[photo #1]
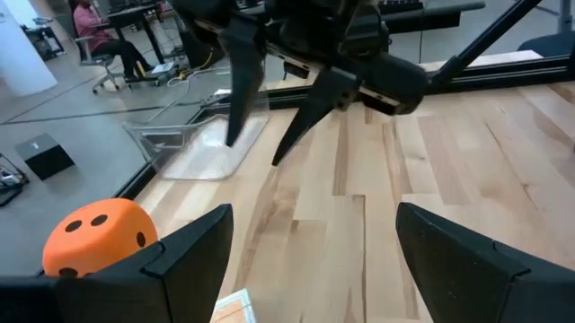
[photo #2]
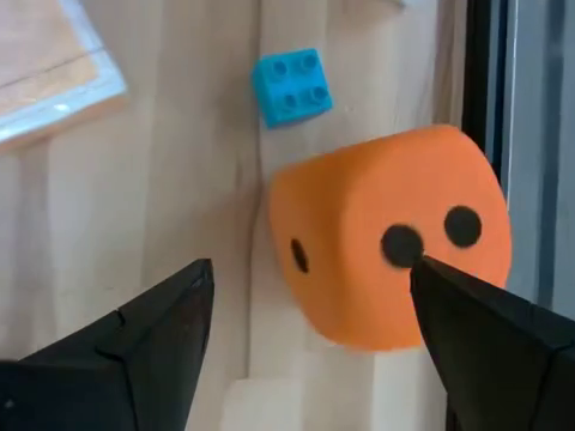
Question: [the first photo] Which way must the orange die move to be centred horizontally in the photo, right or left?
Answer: right

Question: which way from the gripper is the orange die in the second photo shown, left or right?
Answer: right

